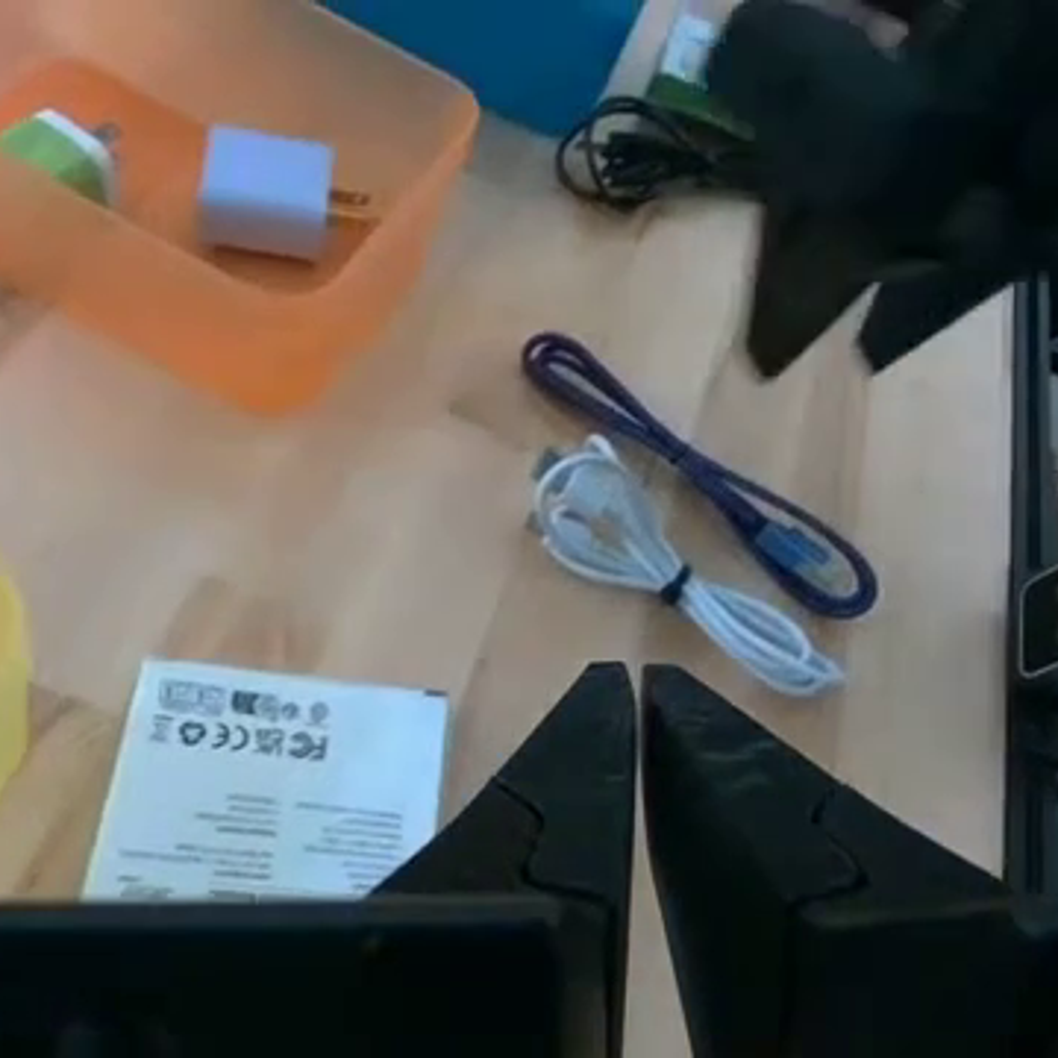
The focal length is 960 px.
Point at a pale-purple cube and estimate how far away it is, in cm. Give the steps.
Position in the image: (263, 192)
Edge pixels: (202, 184), (330, 202)
Apparent size = √((330 - 202)² + (202 - 184)²) = 129 px
True size ≈ 4.2 cm
Distance from the camera = focal length × true size / apparent size = 960 × 4.2 / 129 = 31.3 cm
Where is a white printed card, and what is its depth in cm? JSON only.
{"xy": [265, 780], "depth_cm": 24.7}
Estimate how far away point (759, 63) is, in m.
0.209
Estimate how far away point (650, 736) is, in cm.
8.9
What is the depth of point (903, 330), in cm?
32.0
